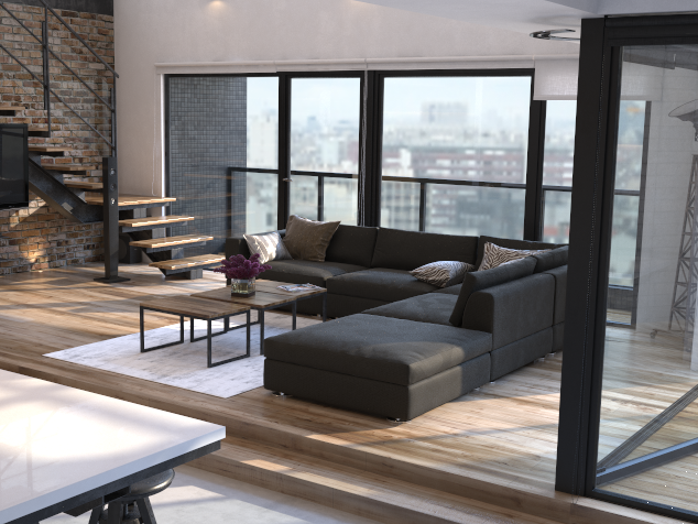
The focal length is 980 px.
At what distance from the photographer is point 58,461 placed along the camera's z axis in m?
2.60

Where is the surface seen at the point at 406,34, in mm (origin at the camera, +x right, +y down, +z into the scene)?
(506, -1993, 8593)

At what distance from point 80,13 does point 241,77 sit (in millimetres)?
1941

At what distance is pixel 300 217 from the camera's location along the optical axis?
8.82 m

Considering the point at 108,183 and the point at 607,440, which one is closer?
the point at 607,440

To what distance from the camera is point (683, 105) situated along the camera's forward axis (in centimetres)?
391

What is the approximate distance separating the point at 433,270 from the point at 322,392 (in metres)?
2.30

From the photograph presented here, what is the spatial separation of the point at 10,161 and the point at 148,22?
2562 millimetres

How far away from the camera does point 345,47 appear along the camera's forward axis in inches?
353

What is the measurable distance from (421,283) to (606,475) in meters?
3.40

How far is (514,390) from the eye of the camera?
5.97 m

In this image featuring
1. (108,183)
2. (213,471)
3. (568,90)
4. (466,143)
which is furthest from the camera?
(108,183)

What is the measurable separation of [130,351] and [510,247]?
10.0 feet

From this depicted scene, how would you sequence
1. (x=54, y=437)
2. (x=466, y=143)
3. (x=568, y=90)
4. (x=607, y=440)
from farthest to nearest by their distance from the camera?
(x=466, y=143), (x=568, y=90), (x=607, y=440), (x=54, y=437)

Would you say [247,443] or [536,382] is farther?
[536,382]

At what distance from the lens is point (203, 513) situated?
4.51 metres

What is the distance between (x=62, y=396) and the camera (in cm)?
319

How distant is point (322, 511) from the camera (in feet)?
15.0

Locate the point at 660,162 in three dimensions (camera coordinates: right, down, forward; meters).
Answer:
(1.26, -0.40, 3.98)

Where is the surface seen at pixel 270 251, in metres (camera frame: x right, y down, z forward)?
(-0.68, -0.09, 8.39)

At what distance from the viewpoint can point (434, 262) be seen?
7721mm

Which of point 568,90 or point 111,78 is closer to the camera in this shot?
point 568,90

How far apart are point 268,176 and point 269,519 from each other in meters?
5.65
